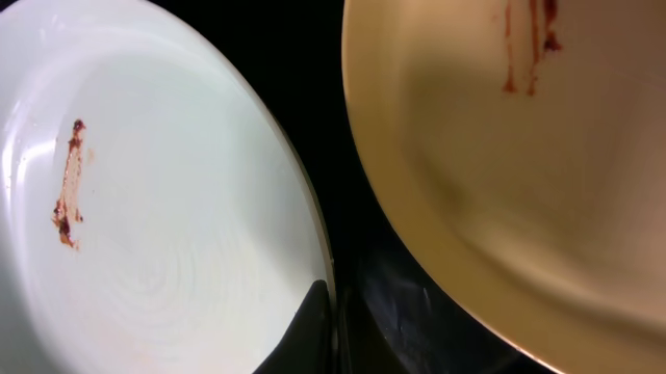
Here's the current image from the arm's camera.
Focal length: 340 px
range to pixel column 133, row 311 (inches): 5.7
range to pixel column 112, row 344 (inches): 6.0
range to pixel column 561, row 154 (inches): 3.8
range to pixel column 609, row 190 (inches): 3.7
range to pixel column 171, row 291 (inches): 5.4
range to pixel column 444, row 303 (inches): 4.8
